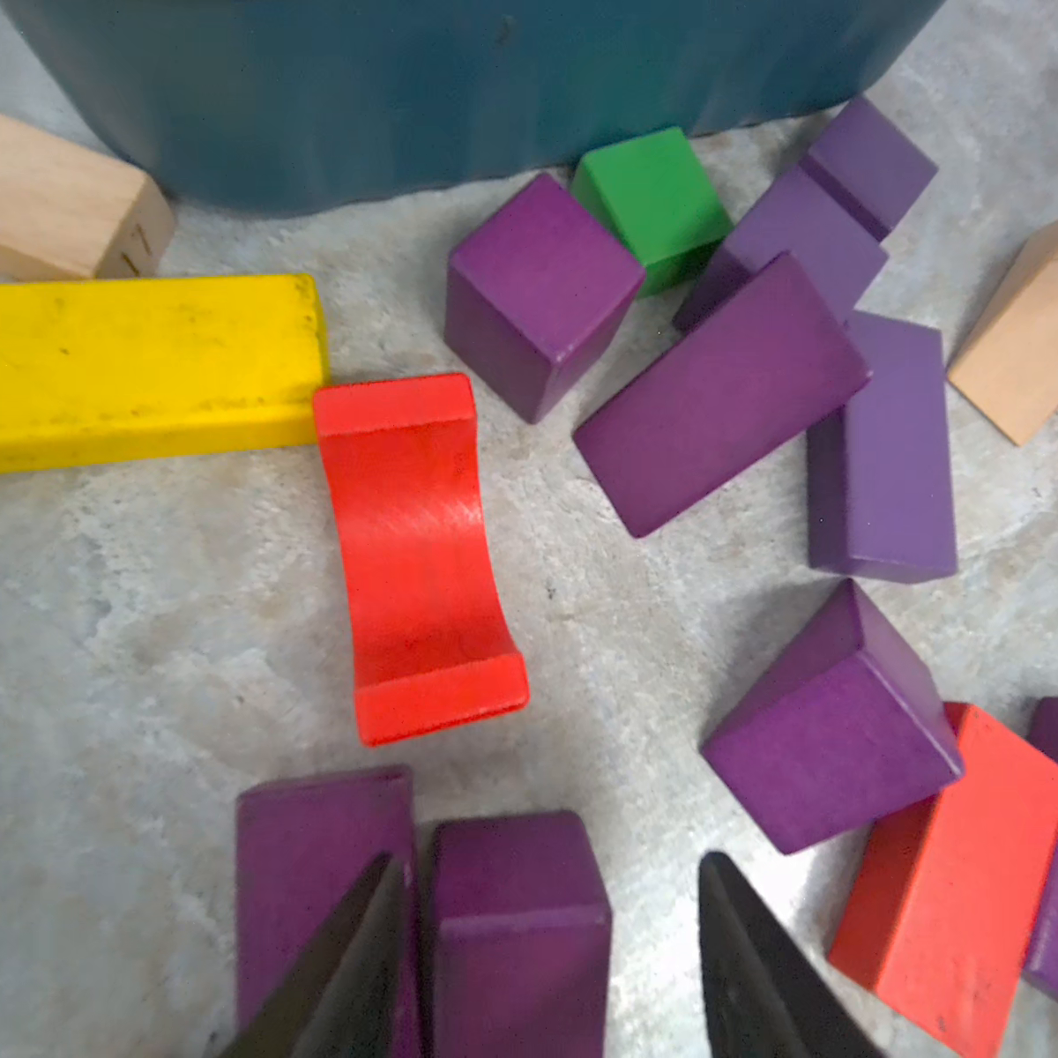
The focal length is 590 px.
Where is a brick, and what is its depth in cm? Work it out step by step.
Location: (517, 926)
Opposite edges: (431, 934), (611, 934)
Apparent size = 611 − 431 = 180 px
Real size ≈ 2.9 cm
Depth = focal length × real size / apparent size = 590 × 2.9 / 180 = 9.5 cm
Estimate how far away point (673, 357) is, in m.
0.124
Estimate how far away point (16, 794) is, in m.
0.105
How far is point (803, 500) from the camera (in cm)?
14.9
